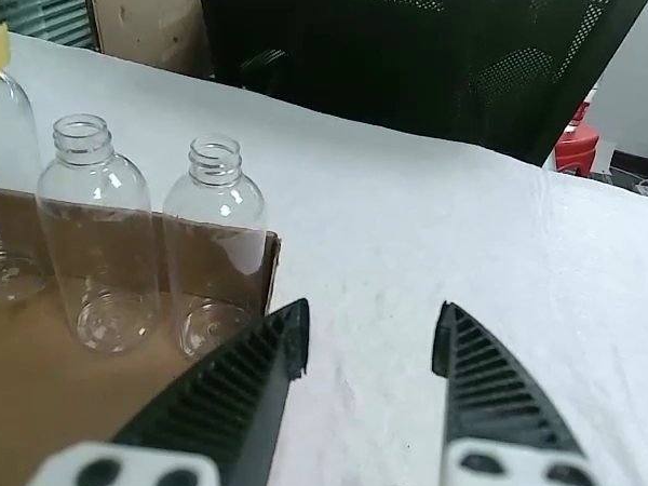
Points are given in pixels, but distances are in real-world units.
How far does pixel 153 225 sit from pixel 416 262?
0.560 feet

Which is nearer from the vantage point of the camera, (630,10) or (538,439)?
(538,439)

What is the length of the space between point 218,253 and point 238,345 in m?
0.10

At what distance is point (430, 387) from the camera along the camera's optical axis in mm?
245

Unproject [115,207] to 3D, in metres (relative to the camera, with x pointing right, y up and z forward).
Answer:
(-0.080, 0.014, 0.191)

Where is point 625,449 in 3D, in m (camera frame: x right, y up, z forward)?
(0.147, -0.101, 0.232)

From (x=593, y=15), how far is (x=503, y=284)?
0.28m

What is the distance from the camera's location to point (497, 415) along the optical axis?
87 millimetres

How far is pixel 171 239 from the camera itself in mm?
205

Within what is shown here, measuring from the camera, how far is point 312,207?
34.5 cm

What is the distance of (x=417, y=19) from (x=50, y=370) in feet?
1.45

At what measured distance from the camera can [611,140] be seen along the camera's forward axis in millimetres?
1831

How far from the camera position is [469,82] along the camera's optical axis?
0.52 metres

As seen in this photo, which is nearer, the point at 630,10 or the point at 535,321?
the point at 535,321

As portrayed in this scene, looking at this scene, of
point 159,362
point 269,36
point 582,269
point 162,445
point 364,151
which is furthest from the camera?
point 269,36

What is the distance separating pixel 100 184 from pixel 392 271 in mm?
179

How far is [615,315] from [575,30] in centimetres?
28.0

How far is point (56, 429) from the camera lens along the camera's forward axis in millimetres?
207

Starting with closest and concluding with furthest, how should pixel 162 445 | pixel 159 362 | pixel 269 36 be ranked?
pixel 162 445
pixel 159 362
pixel 269 36

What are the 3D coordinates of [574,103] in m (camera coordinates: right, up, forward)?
(0.256, 0.144, 0.492)

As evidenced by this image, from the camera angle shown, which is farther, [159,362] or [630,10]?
[630,10]

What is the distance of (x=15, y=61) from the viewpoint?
0.45 meters

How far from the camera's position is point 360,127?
17.42 inches
